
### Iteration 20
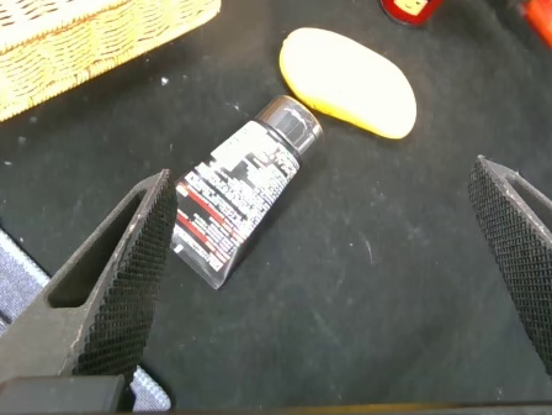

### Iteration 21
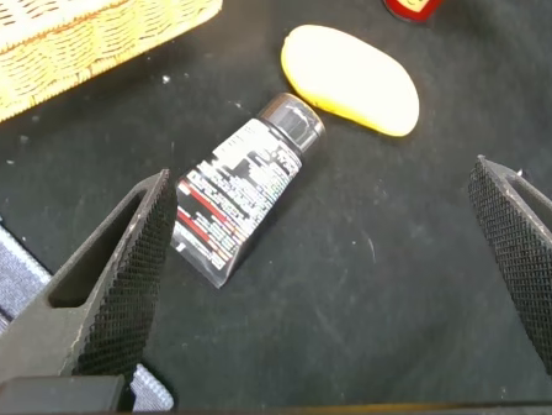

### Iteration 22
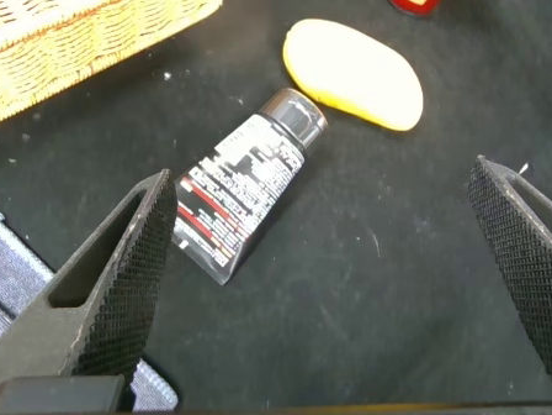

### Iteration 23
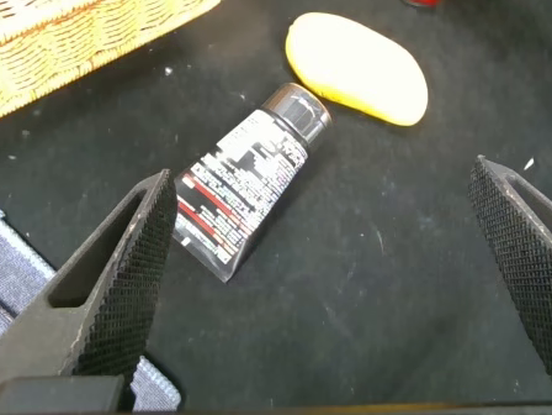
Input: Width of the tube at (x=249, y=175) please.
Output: Just about 53 millimetres.
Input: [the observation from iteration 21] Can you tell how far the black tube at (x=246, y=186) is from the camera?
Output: Close to 262 millimetres.
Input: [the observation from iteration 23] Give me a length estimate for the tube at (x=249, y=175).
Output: I make the tube at (x=249, y=175) about 129 millimetres.
